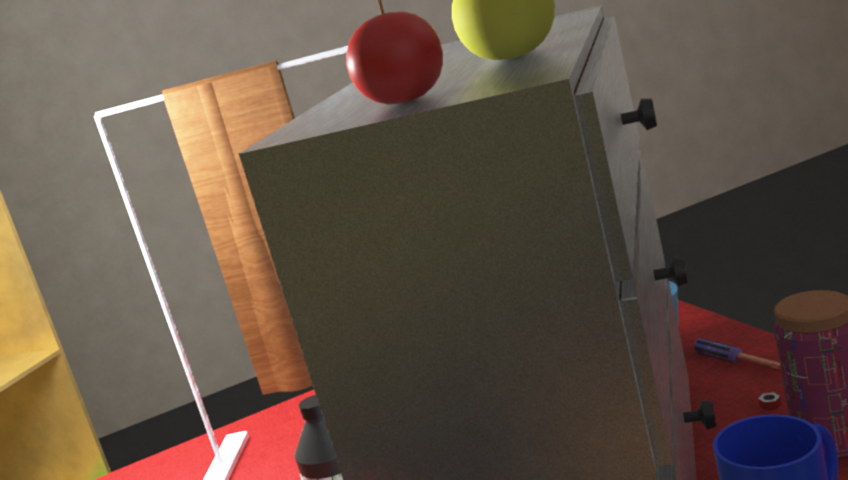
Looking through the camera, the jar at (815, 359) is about 0.90 metres away.
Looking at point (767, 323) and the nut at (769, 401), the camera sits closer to the nut at (769, 401).
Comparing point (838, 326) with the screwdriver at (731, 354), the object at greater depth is the screwdriver at (731, 354).
